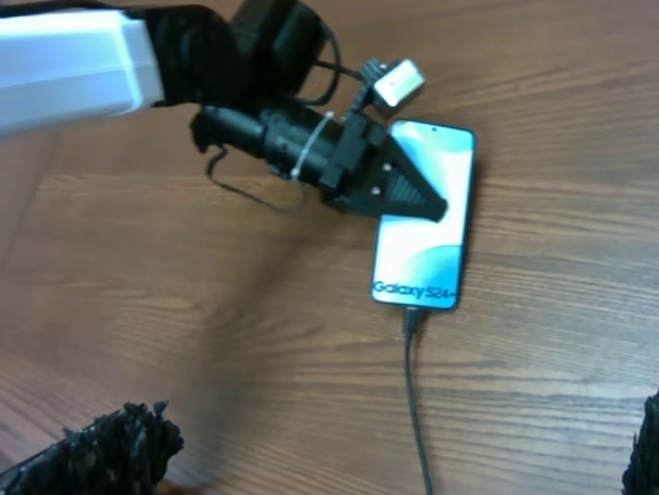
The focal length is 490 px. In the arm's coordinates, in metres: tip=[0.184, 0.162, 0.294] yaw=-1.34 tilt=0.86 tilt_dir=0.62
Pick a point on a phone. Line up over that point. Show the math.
Phone: at (419, 251)
Spot straight below the gripper: (569, 431)
Gap right in the picture ≈ -0.104 m
Gap up in the picture ≈ 0.143 m
Picture right, in the arm's axes = (cos(yaw), sin(yaw)) = (cos(-1.34), sin(-1.34)) = (0.229, -0.973)
Picture up, in the arm's axes = (-sin(yaw), cos(yaw)) = (0.973, 0.229)
Move = gap right × picture right + gap up × picture up = -0.104 × (0.229, -0.973) + 0.143 × (0.973, 0.229) = (0.115, 0.134) m
New position = tip + move = (0.184, 0.162) + (0.115, 0.134) = (0.299, 0.296) m
Distance to move = √(0.115² + 0.134²) = 0.177 m
Lined up already (within 0.02 m)? 0.177 ≥ 0.02, so no
